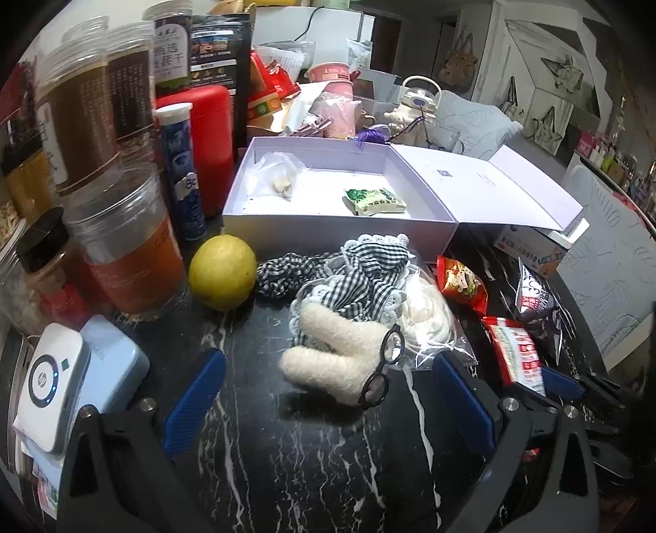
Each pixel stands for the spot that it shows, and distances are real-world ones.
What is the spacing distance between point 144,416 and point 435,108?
0.65 meters

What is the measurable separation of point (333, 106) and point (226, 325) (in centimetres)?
34.4

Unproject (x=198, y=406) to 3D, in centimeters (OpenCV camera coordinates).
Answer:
(-4.8, 4.8, 7.6)

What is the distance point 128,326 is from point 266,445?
6.08 inches

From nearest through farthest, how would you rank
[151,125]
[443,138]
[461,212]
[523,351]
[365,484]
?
[365,484], [151,125], [523,351], [461,212], [443,138]

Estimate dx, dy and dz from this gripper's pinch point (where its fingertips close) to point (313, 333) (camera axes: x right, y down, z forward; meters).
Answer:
(-0.007, -0.005, 0.002)

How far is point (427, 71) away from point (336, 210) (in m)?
3.31

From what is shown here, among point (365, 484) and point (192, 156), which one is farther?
point (192, 156)

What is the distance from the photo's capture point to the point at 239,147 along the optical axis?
349 mm

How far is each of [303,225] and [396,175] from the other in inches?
8.64

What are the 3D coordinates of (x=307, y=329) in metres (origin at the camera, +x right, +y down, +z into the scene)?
(-0.010, 0.028, 0.133)

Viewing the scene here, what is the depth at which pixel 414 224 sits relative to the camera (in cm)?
22.1

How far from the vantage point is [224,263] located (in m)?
0.17

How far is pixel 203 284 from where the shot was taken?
6.41 inches

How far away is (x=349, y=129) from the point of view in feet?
1.28

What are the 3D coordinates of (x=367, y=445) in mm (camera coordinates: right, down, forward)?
(27, 112, 139)

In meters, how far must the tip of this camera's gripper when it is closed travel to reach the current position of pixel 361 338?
0.02

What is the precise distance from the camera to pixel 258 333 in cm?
18.8

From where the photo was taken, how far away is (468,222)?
22.5 cm

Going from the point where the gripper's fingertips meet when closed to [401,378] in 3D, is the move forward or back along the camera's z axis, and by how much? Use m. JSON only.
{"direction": "forward", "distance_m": 0.045}

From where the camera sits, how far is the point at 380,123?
539 mm

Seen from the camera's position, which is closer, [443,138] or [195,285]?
[195,285]

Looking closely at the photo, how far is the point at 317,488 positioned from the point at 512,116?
241.1cm

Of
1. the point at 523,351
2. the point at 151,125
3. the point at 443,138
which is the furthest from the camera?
the point at 443,138

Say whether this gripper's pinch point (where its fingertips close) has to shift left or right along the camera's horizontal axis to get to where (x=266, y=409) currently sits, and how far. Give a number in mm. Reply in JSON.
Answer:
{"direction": "left", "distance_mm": 40}

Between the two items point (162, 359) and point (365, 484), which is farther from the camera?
point (162, 359)

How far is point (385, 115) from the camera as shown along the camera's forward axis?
497 mm
